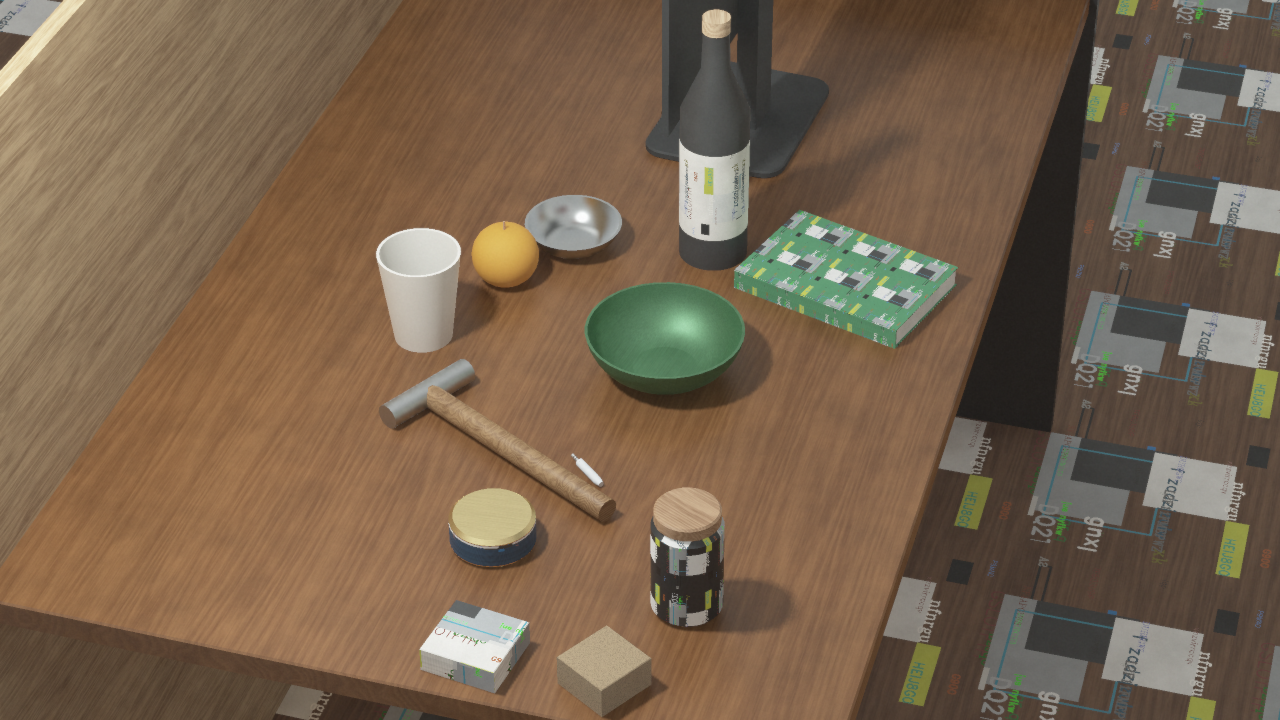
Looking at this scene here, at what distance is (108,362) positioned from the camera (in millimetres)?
2902

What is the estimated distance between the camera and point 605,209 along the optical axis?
10.415ft

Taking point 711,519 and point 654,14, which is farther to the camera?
point 654,14

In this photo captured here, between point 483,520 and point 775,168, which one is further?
point 775,168

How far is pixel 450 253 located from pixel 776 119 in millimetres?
535

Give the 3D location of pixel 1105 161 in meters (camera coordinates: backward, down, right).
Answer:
(-4.582, -0.322, 0.754)

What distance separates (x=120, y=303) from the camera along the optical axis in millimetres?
2906

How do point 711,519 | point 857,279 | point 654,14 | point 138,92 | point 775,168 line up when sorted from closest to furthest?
1. point 711,519
2. point 138,92
3. point 857,279
4. point 775,168
5. point 654,14

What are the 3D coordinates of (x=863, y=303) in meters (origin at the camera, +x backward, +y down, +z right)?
(-3.034, -0.061, 0.240)

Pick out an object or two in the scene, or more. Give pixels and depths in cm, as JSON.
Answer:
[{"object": "book", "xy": [846, 278], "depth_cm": 307.0}]

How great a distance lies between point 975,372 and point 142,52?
1.546 m

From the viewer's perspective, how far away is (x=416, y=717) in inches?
141.00

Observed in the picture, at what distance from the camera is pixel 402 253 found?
300.7cm

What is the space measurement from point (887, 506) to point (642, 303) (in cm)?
38.3

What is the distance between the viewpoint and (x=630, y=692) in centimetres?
258.7

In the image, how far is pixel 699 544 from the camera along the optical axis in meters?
2.603

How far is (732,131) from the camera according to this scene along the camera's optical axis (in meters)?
3.018

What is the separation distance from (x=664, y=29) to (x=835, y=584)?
661mm
